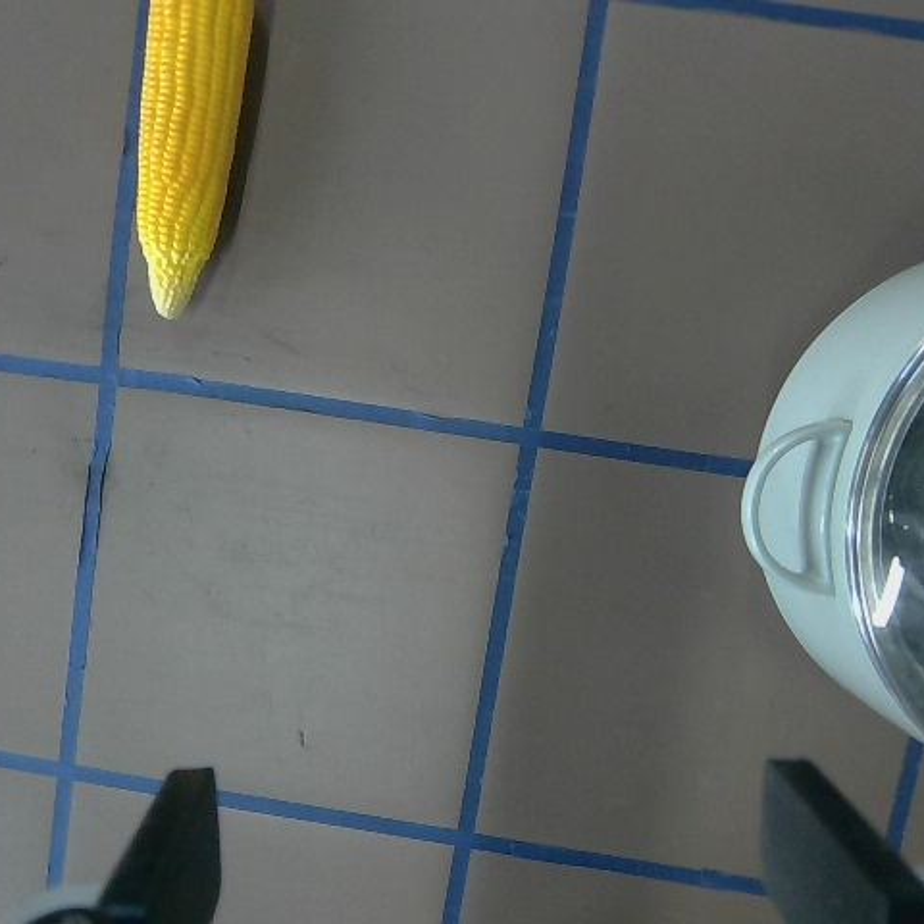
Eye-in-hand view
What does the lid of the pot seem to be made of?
The lid seems to be made of clear glass with a shiny rim.
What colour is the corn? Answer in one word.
Yellow
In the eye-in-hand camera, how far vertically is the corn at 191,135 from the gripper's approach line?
up by 0.191 metres
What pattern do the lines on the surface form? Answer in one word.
Grid
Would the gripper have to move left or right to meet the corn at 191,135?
left
